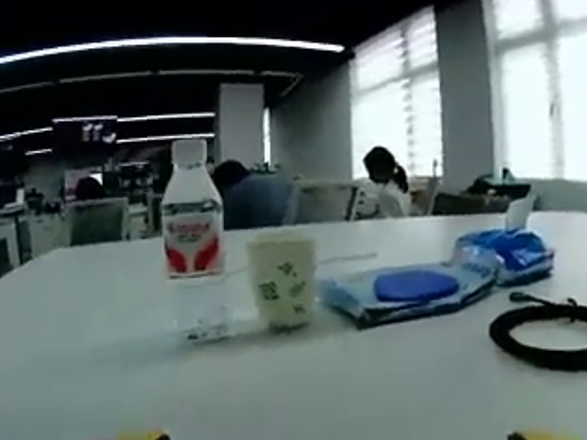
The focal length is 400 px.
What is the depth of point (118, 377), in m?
0.259
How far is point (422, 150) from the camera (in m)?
3.896
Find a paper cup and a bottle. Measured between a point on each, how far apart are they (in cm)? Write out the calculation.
Paper cup: at (278, 260), depth ≈ 34.3 cm
Bottle: at (192, 204), depth ≈ 30.8 cm
Difference in the image plane ≈ 8.2 cm
Depth difference = 34.3 - 30.8 = 3.5 cm
Straight-line distance = sqrt(difference in the image plane^2 + depth difference^2) = sqrt(8.2^2 + 3.5^2) = 8.9 cm
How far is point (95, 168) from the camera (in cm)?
298.5
